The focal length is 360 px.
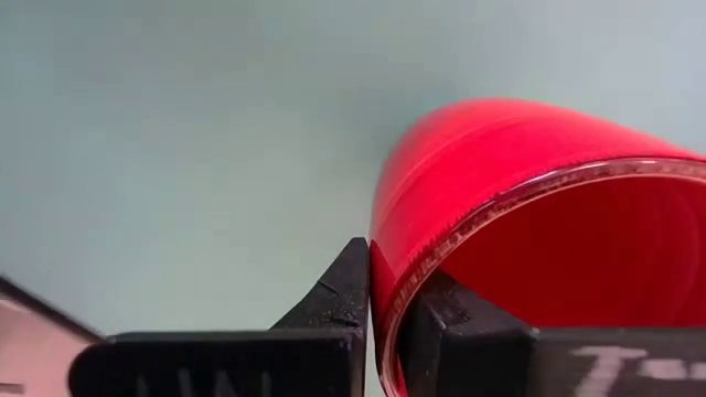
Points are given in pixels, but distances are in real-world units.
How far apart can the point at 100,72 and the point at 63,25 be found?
2.2cm

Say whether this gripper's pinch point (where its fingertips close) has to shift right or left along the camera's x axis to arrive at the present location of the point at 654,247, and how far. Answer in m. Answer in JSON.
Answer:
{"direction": "right", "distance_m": 0.090}

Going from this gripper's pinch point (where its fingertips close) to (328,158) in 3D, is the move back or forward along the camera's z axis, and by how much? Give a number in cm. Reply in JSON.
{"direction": "forward", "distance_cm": 7.8}

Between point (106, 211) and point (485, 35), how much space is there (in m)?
0.215

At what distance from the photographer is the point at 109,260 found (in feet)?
0.684

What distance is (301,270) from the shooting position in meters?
0.217

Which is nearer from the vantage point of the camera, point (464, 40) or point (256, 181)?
point (464, 40)

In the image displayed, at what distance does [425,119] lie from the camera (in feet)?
0.579

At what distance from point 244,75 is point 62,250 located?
0.492ft

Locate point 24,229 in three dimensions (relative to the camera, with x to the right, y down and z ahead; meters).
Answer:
(-0.181, 0.017, 0.197)

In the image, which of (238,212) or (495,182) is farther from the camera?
(238,212)

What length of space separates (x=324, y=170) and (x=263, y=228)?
5.0 cm

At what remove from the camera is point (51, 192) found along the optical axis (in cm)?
18.9

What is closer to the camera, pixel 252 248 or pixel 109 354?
pixel 109 354

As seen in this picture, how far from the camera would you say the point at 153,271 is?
0.213 meters

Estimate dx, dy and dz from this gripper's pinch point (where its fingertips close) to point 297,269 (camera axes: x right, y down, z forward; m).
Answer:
(-0.043, 0.024, 0.107)

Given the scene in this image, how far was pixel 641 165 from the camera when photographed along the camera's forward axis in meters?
0.066

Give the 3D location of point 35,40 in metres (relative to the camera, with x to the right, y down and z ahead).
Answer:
(-0.140, -0.071, 0.157)

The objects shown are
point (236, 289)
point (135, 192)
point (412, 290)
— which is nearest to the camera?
point (412, 290)

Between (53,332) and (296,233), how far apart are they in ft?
0.561

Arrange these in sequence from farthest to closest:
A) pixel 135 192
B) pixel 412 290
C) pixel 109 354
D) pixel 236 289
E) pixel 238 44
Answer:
pixel 236 289 → pixel 135 192 → pixel 238 44 → pixel 412 290 → pixel 109 354

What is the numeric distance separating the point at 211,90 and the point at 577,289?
176mm

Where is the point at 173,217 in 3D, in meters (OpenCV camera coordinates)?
(-0.098, 0.010, 0.198)

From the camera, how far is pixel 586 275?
128 millimetres

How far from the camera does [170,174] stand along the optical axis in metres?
0.187

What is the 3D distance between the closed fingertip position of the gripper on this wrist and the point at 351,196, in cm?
9.1

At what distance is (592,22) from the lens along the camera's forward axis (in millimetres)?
164
